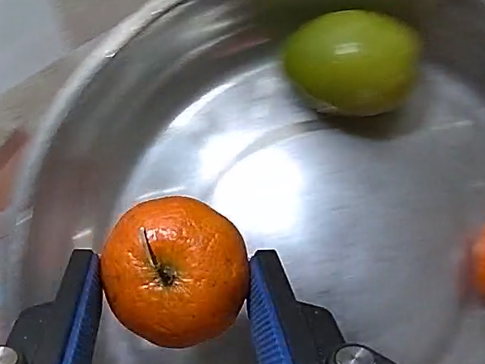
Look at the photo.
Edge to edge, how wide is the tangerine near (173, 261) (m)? About 0.035 meters
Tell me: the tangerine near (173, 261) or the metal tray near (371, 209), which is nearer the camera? The tangerine
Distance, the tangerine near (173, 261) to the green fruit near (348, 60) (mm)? About 100 millimeters
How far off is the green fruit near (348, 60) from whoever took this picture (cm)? About 16.8 centimeters
